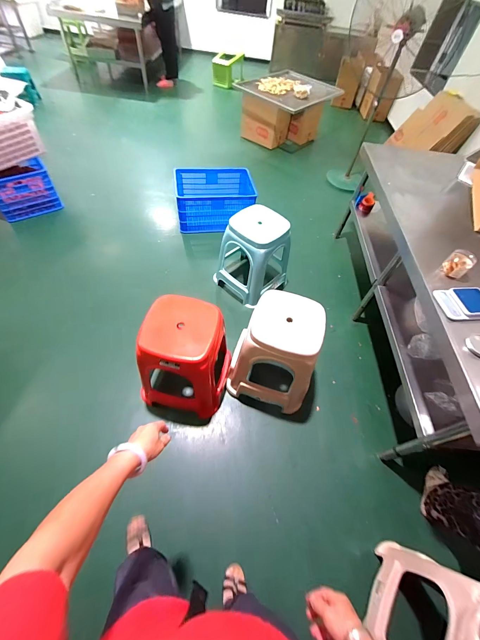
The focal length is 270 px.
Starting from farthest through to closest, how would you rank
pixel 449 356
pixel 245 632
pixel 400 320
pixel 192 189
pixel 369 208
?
1. pixel 192 189
2. pixel 369 208
3. pixel 400 320
4. pixel 449 356
5. pixel 245 632

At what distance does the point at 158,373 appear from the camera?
1377 millimetres

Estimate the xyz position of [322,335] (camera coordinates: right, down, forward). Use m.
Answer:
(0.322, 0.060, 1.064)

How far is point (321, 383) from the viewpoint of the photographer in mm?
1448

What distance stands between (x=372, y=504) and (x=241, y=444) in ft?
1.998

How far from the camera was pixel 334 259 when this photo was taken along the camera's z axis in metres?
1.936

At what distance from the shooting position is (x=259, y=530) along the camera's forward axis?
3.659 feet

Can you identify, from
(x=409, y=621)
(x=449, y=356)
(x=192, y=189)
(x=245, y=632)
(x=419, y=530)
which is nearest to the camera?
(x=245, y=632)

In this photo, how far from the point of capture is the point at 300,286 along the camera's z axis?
6.236ft

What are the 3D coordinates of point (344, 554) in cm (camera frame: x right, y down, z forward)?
(40.5, 90.8, 105.0)

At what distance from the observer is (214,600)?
3.329 feet

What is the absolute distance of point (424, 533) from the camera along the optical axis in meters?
1.123

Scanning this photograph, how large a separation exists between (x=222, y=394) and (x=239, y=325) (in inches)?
19.42

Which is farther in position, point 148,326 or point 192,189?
point 192,189

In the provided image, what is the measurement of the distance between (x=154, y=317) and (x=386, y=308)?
3.715 feet

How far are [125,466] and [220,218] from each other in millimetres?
1829

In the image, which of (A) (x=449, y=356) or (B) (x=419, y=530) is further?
(B) (x=419, y=530)

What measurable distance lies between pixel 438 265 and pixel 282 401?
0.869 metres

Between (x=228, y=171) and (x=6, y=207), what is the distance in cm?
156.6

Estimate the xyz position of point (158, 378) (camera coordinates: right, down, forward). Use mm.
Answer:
(-410, 294, 1371)

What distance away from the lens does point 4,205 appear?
184.2cm

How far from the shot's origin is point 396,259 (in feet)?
4.349

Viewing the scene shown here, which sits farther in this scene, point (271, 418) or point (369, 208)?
point (369, 208)
